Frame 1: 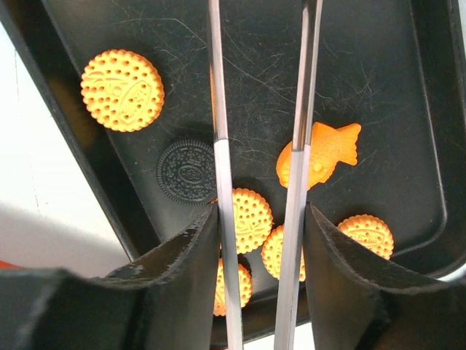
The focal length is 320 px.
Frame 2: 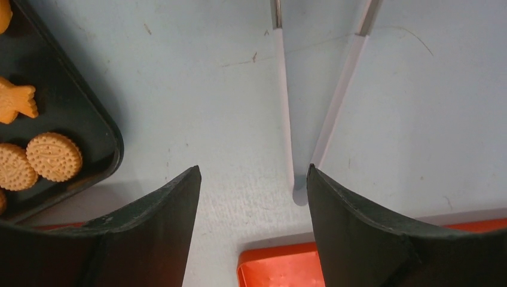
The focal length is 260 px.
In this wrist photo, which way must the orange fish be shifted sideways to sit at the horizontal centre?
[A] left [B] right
[B] right
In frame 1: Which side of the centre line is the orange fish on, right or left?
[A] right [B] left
[A] right
